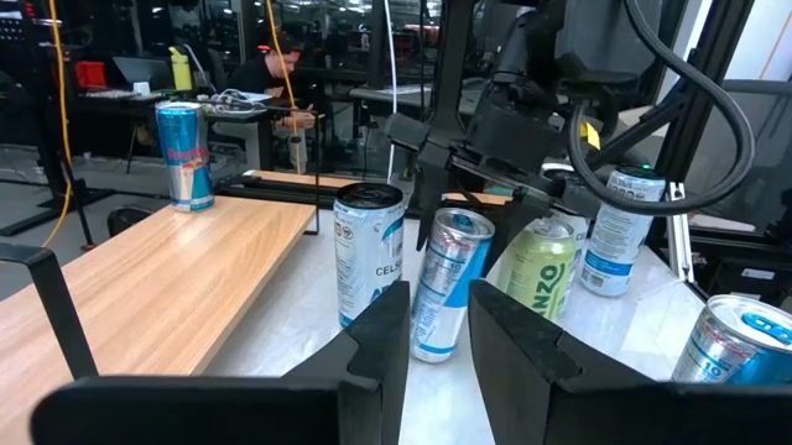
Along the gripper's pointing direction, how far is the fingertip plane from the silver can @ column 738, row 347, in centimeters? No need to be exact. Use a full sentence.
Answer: The silver can @ column 738, row 347 lies ahead of the gripper tips, along the gripper axis, by 9 centimeters.
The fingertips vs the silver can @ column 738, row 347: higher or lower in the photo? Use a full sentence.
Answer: In the photo, the fingertips appear higher than the silver can @ column 738, row 347.
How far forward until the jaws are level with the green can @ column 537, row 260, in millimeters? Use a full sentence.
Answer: Along the gripper's pointing direction, the green can @ column 537, row 260 lies ahead of the fingertips by 226 millimeters.
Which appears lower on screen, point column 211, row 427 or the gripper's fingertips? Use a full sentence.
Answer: Point column 211, row 427 is lower in the camera image.
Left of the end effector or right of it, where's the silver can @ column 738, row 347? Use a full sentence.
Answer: Measured against the claw, the silver can @ column 738, row 347 lies right.
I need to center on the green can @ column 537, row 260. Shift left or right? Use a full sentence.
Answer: To reach the green can @ column 537, row 260, the hand has to go right.
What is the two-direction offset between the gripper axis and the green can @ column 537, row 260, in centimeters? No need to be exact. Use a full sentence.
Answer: To line the gripper up with the green can @ column 537, row 260 in its own frame, it should move 11 centimeters to the right and 9 centimeters down.
